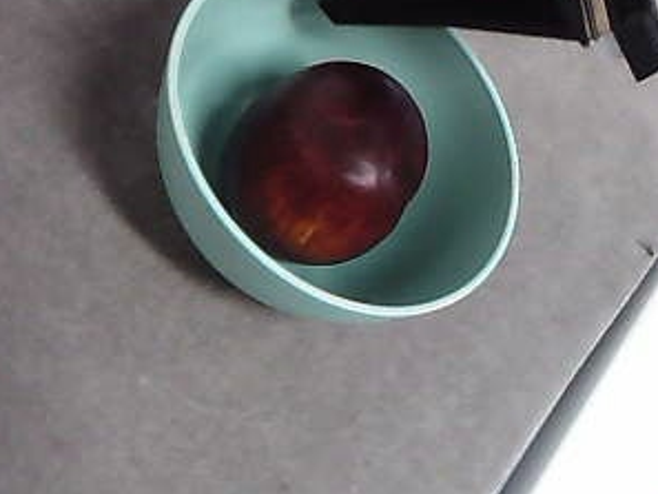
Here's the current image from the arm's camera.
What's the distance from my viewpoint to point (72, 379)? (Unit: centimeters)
29.4 cm
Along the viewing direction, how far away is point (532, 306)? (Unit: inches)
15.3 in
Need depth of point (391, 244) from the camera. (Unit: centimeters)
34.7 cm
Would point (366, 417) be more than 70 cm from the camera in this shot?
no
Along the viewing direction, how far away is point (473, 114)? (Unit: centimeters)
34.2 cm
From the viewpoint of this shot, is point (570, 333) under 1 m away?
yes
